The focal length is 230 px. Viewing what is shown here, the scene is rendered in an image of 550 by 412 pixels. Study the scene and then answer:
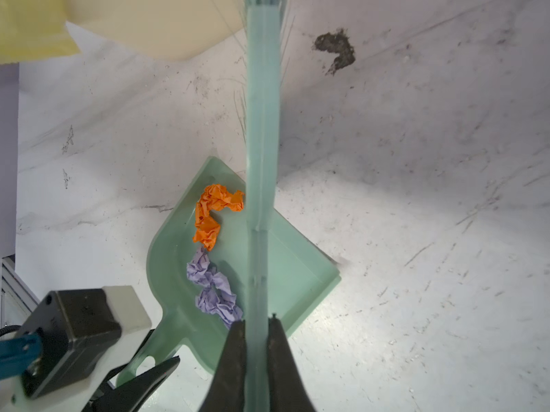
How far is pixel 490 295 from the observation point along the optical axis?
0.492ft

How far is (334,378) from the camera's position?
0.19 m

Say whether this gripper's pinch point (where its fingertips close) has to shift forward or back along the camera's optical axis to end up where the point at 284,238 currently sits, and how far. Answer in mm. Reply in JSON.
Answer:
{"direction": "forward", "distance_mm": 100}

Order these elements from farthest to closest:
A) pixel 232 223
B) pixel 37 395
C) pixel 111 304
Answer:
1. pixel 232 223
2. pixel 111 304
3. pixel 37 395

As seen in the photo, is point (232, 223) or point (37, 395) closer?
point (37, 395)

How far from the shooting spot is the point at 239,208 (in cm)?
20.4

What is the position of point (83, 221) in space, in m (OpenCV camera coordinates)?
(-0.279, 0.022, 0.311)

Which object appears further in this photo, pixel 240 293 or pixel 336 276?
pixel 240 293

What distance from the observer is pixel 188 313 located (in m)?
0.21

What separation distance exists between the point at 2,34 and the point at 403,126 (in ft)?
0.77

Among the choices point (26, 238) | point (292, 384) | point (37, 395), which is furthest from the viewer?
point (26, 238)

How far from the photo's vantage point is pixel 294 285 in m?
0.19

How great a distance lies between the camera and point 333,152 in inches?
6.84

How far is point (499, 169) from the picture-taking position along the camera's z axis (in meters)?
0.14

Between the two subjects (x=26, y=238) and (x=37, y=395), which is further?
(x=26, y=238)

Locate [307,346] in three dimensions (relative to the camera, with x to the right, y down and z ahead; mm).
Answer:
(26, 108, 197)

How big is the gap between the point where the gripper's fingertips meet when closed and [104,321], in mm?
73

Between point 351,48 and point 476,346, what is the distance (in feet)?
0.64

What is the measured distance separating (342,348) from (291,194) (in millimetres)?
117

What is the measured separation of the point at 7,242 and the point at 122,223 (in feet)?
1.41

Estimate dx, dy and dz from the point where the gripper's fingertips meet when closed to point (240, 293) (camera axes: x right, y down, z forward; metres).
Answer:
(-0.023, 0.028, 0.121)

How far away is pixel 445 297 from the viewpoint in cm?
15.8

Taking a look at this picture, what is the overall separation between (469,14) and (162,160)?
257 mm

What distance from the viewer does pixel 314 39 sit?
6.71 inches

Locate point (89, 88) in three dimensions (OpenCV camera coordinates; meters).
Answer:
(-0.243, -0.144, 0.278)

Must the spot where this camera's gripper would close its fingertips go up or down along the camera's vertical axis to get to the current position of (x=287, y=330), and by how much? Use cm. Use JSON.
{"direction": "down", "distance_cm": 4.7}

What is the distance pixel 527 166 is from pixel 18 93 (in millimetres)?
677
